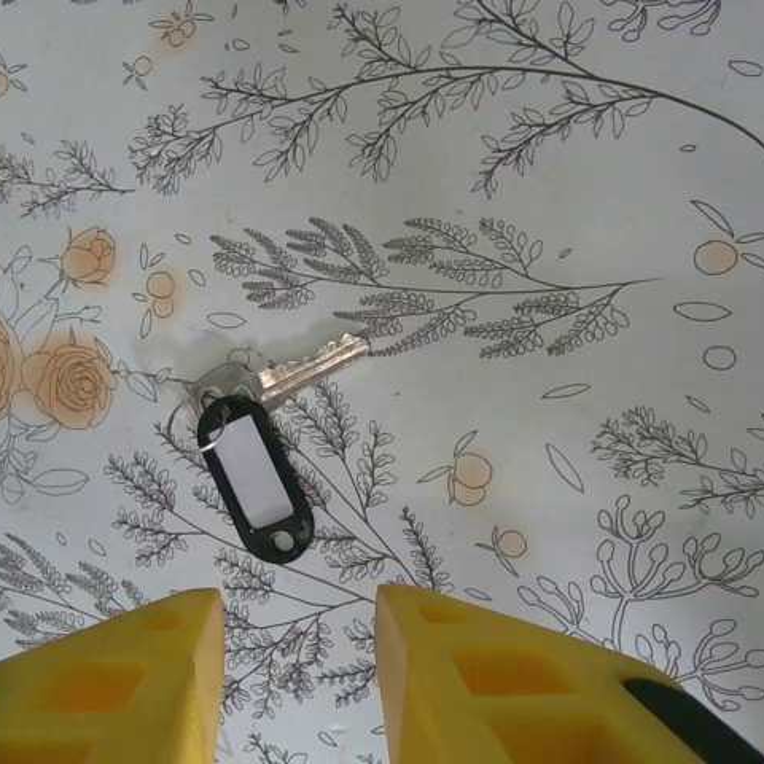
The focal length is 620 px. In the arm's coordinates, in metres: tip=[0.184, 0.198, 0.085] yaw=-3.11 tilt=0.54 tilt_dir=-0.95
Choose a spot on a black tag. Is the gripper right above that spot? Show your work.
Black tag: at (279, 540)
Spot straight below the gripper: (387, 517)
Error right in the picture ~ -0.029 m
Error up in the picture ~ -0.008 m
Picture right, in the arm's axes = (cos(yaw), sin(yaw)) = (cos(-3.11), sin(-3.11)) = (-1.000, -0.032)
Picture up, in the arm's axes = (-sin(yaw), cos(yaw)) = (0.032, -1.000)
Move = error right * picture right + error up * picture up = -0.029 * (-1.000, -0.032) + (-0.008) * (0.032, -1.000) = (0.029, 0.009) m
Goal = tip + move = (0.184, 0.198) + (0.029, 0.009) = (0.213, 0.207) m
Distance to move = sqrt(0.029**2 + 0.009**2) = 0.030 m
Lined up (within 0.02 m)? 0.030 >= 0.02, so no
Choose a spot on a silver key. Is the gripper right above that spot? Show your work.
Silver key: at (268, 385)
Spot straight below the gripper: (387, 517)
Error right in the picture ~ -0.031 m
Error up in the picture ~ 0.035 m
Picture right, in the arm's axes = (cos(yaw), sin(yaw)) = (cos(-3.11), sin(-3.11)) = (-1.000, -0.032)
Picture up, in the arm's axes = (-sin(yaw), cos(yaw)) = (0.032, -1.000)
Move = error right * picture right + error up * picture up = -0.031 * (-1.000, -0.032) + 0.035 * (0.032, -1.000) = (0.032, -0.034) m
Goal = tip + move = (0.184, 0.198) + (0.032, -0.034) = (0.216, 0.164) m
Distance to move = sqrt(0.032**2 + (-0.034)**2) = 0.047 m
Lined up (within 0.02 m)? 0.047 >= 0.02, so no
